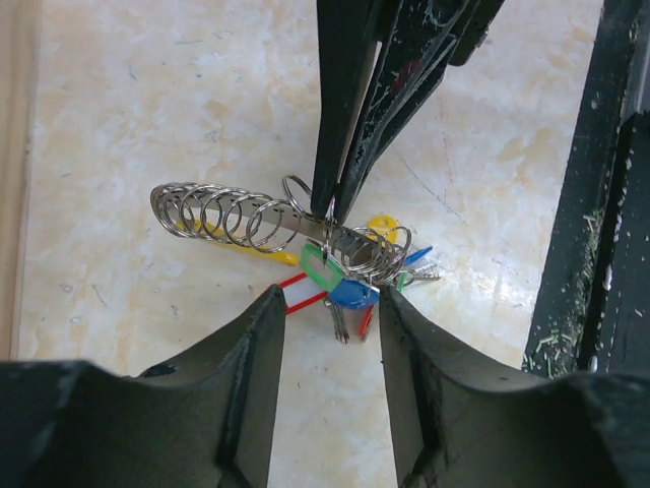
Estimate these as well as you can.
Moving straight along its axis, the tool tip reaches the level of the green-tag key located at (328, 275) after 0.8in.
